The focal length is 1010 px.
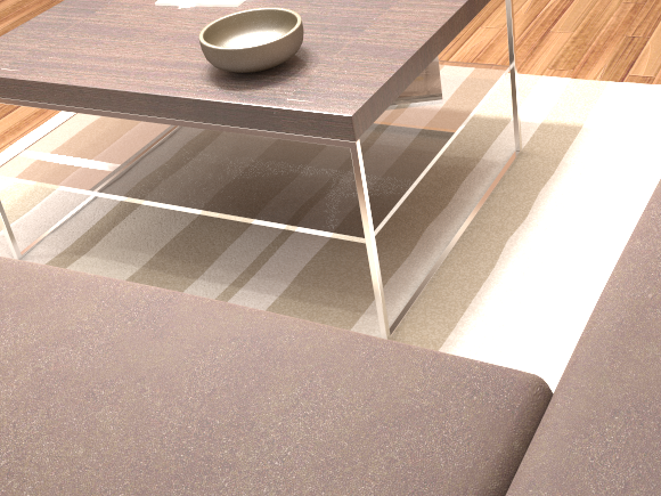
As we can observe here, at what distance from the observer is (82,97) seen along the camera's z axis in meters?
2.22

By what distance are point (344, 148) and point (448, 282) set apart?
40cm

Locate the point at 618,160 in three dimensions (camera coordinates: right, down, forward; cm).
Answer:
(76, -23, 265)

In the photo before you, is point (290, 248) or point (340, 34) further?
point (290, 248)

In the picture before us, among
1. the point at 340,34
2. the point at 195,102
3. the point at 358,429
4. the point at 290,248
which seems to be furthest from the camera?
the point at 290,248

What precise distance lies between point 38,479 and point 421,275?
1.32m

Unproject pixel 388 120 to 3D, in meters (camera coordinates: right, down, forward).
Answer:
(0.14, -0.31, 2.48)

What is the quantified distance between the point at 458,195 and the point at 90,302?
4.40ft

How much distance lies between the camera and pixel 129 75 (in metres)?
2.20

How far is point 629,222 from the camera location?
2414 millimetres

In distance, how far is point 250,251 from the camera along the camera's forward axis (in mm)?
2574

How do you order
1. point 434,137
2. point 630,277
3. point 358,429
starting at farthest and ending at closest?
point 434,137 → point 630,277 → point 358,429

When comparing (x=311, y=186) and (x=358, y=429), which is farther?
(x=311, y=186)

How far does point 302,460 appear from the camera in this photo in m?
1.16

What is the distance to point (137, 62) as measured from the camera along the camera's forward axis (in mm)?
2262

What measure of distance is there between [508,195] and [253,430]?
1.53m

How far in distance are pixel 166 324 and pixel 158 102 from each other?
0.81m

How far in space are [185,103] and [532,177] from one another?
3.34 feet

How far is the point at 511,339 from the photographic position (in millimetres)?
2134

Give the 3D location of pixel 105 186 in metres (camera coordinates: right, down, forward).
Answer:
(-0.53, -0.15, 2.42)

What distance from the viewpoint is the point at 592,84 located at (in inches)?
120

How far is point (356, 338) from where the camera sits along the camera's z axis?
1.35 metres

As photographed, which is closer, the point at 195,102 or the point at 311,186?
the point at 195,102
